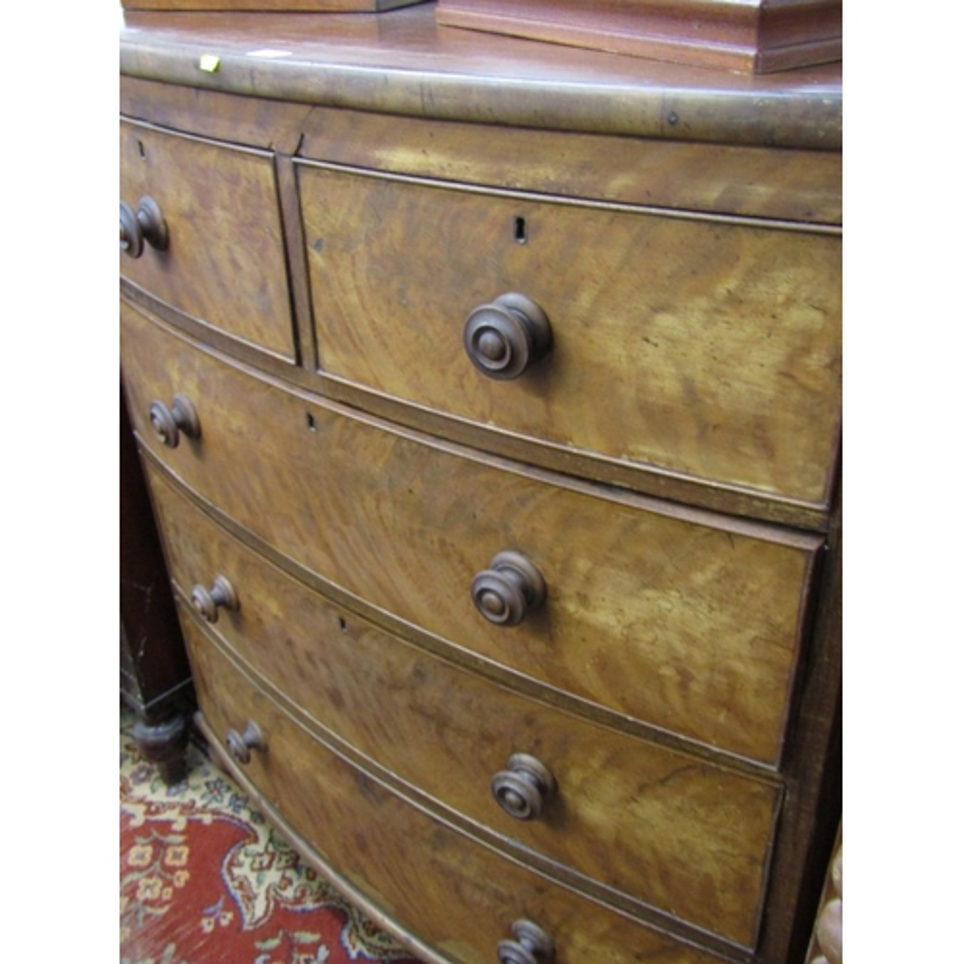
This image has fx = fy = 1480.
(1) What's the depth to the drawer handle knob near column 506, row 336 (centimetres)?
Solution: 104.5 centimeters.
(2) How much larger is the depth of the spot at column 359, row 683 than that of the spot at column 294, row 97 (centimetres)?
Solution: 27.6 centimeters.
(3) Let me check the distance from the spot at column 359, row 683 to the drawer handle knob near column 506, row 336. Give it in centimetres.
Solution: 47.2 centimeters.
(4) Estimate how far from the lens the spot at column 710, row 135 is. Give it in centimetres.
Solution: 94.2 centimeters.
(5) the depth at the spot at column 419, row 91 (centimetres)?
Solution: 103.6 centimeters.
